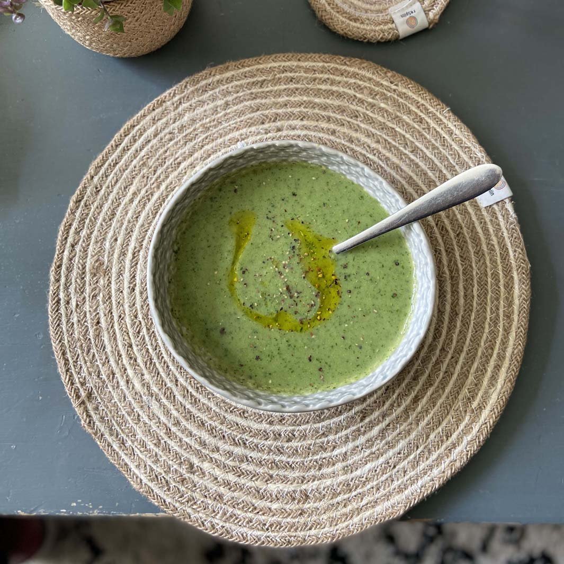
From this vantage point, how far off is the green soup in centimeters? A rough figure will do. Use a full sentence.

The green soup has a depth from the camera of 46 cm.

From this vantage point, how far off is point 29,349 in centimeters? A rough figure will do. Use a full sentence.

Point 29,349 has a depth from the camera of 50 cm.

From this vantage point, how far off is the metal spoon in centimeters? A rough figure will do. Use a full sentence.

The metal spoon has a depth from the camera of 44 cm.

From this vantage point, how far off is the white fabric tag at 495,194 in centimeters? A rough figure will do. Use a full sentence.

The white fabric tag at 495,194 has a depth from the camera of 49 cm.

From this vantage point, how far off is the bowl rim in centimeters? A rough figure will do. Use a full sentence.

The bowl rim has a depth from the camera of 44 cm.

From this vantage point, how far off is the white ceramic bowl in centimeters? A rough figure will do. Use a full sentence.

The white ceramic bowl has a depth from the camera of 46 cm.

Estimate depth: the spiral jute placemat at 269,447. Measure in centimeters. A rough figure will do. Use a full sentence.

From where the picture was taken, the spiral jute placemat at 269,447 is about 47 cm away.

